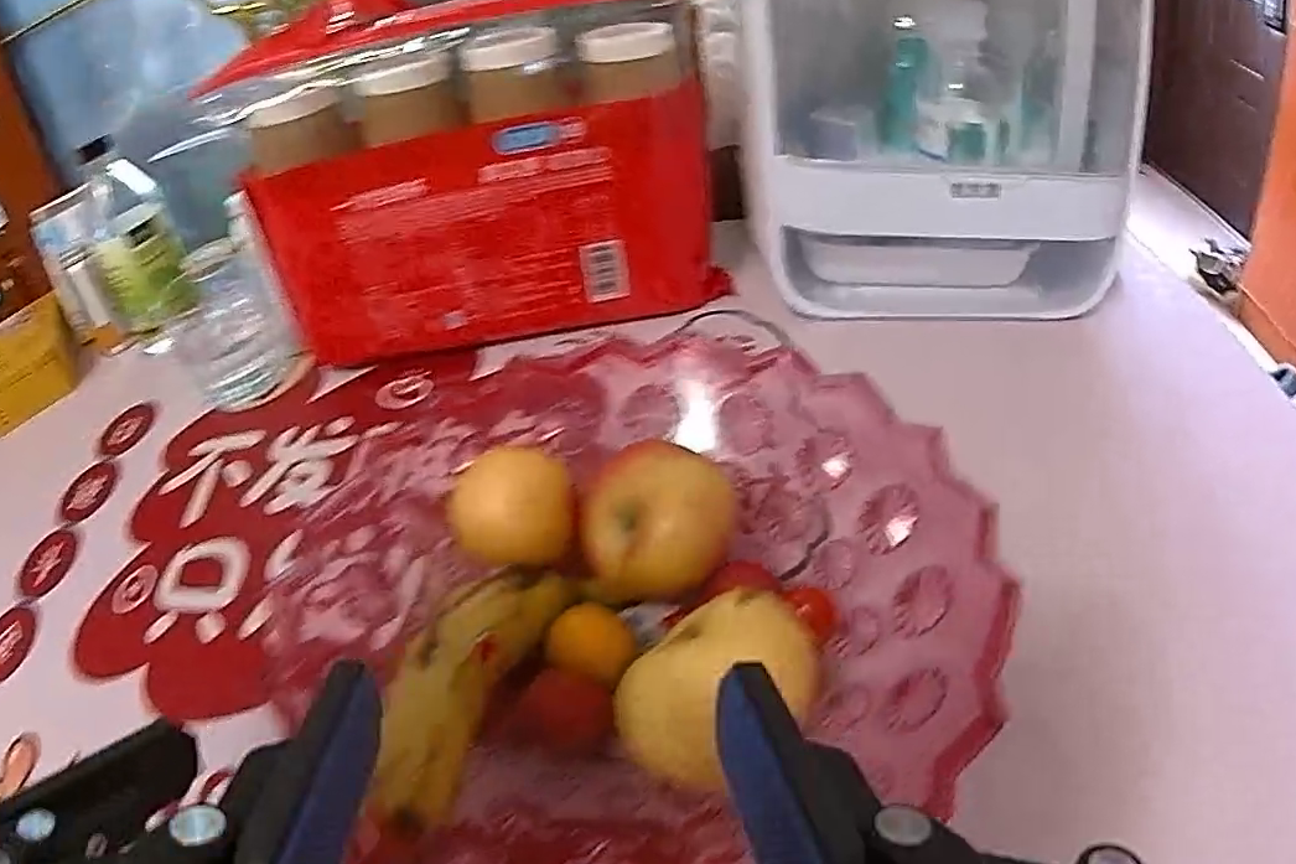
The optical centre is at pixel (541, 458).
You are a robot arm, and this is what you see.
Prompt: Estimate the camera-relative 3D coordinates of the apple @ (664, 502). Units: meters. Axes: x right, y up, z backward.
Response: [0.045, -0.009, -0.288]

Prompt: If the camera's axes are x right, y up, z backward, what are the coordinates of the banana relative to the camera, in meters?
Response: [-0.018, -0.053, -0.284]

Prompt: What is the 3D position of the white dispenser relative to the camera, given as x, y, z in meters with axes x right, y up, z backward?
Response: [0.221, 0.256, -0.317]

